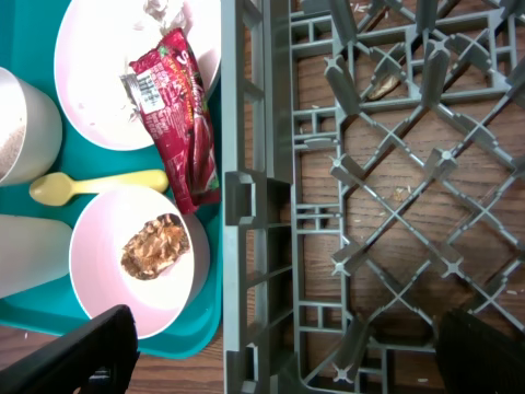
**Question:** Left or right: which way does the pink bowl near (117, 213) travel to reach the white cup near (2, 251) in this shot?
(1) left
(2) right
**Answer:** (1)

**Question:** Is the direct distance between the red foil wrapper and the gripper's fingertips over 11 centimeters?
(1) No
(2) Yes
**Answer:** (2)

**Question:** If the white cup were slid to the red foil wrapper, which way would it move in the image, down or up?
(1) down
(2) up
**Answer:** (2)

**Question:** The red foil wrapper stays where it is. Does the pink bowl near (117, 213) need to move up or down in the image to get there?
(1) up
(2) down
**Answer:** (1)

